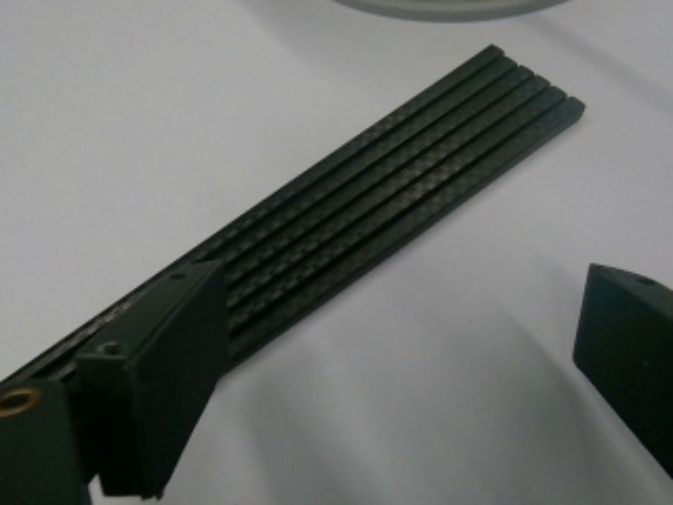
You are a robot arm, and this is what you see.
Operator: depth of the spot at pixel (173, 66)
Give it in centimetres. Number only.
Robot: 17.1
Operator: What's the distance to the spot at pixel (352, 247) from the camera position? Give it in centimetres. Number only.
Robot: 12.4
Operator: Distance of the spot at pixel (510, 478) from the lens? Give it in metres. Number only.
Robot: 0.097
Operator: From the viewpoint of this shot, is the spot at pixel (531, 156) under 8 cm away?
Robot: No
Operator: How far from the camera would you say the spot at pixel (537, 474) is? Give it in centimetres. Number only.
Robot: 9.7
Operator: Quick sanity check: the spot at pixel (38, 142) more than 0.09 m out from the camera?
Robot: Yes
